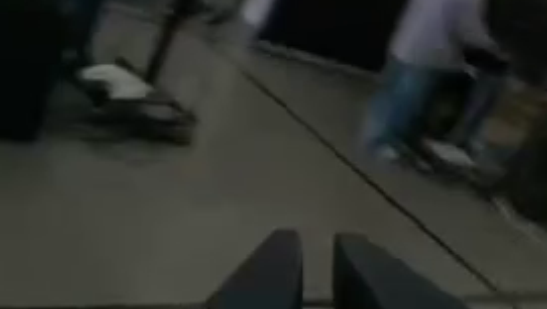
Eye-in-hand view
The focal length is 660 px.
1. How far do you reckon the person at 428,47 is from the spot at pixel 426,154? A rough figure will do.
67 cm
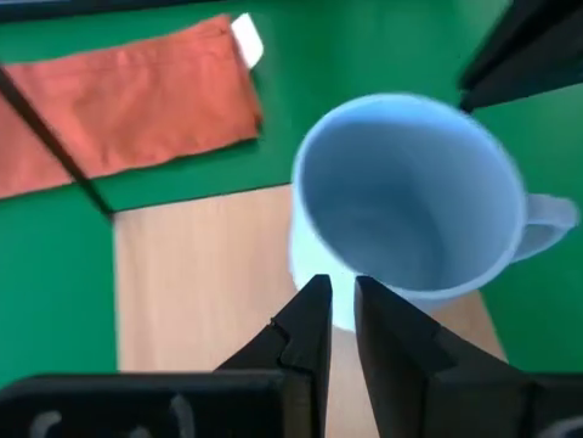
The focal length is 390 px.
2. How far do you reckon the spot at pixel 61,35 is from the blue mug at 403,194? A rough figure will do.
34 cm
